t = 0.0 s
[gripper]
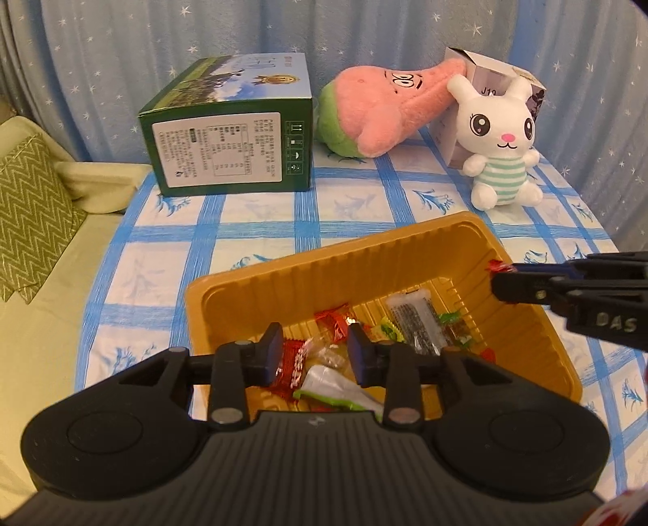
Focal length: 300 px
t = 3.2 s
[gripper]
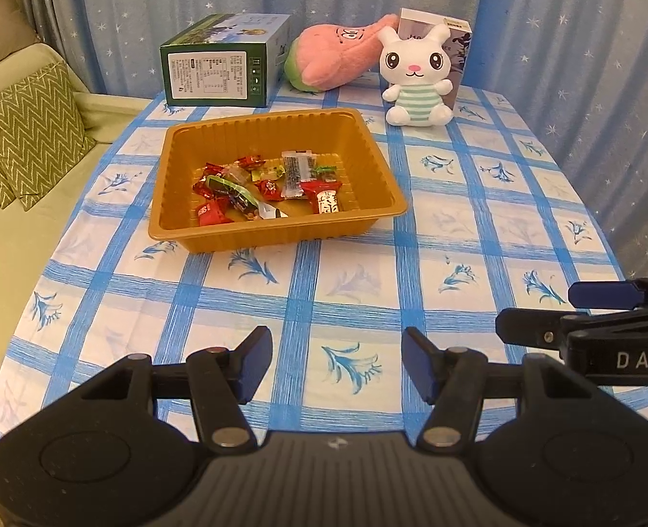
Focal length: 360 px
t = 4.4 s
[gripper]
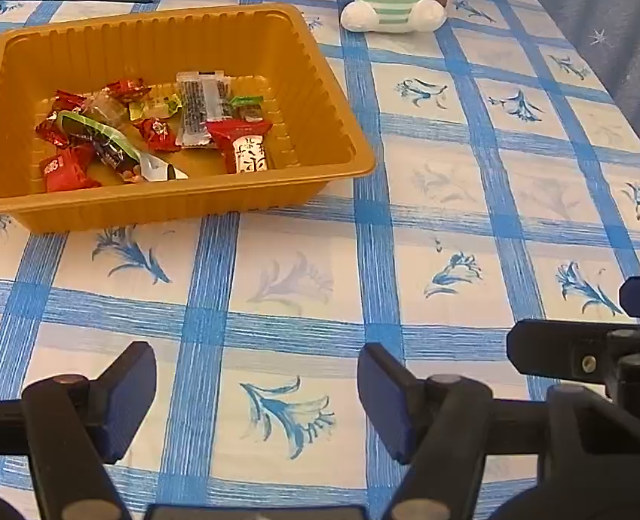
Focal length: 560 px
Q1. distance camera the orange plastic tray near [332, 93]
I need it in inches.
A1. 16.3 in.

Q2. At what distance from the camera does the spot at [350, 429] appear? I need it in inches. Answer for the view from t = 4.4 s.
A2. 12.9 in.

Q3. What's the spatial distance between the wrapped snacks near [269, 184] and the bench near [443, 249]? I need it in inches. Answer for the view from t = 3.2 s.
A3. 9.1 in.

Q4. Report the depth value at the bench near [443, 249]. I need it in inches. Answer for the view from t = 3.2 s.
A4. 16.7 in.

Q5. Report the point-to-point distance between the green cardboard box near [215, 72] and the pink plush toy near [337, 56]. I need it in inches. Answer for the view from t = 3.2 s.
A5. 8.8 in.

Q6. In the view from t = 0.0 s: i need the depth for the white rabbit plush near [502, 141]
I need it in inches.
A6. 12.4 in.

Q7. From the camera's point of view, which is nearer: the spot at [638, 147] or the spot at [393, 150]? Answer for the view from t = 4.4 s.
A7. The spot at [393, 150].

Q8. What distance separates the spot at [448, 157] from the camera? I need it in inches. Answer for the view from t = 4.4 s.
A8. 19.3 in.

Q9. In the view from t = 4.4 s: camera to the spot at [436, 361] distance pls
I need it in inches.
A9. 14.4 in.

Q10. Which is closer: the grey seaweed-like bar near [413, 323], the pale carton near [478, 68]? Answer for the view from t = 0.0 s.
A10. The grey seaweed-like bar.

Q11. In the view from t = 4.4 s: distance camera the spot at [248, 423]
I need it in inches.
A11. 12.5 in.

